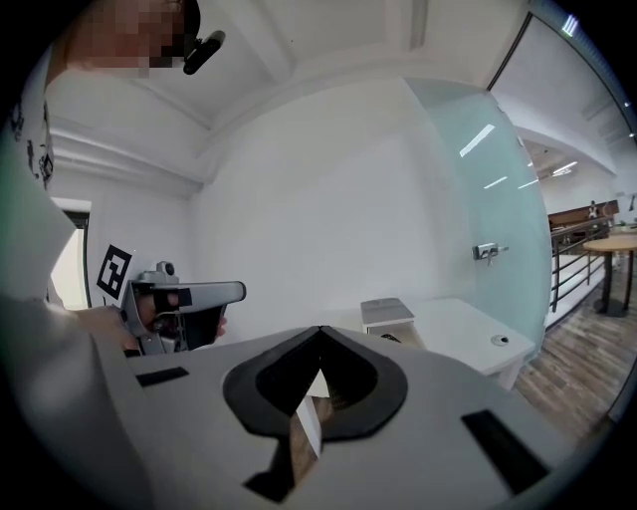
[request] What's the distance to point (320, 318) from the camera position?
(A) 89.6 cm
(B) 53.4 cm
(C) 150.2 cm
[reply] (A) 89.6 cm
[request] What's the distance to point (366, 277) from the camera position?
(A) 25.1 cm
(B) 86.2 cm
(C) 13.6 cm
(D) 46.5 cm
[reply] (B) 86.2 cm
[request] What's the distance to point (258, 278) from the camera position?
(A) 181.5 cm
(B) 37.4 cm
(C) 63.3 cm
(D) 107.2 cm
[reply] (D) 107.2 cm
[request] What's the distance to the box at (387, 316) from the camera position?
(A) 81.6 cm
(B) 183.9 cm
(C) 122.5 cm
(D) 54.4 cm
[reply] (D) 54.4 cm
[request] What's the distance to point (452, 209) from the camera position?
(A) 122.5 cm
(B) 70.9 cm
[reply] (B) 70.9 cm
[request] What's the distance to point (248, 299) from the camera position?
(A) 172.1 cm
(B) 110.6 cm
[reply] (B) 110.6 cm
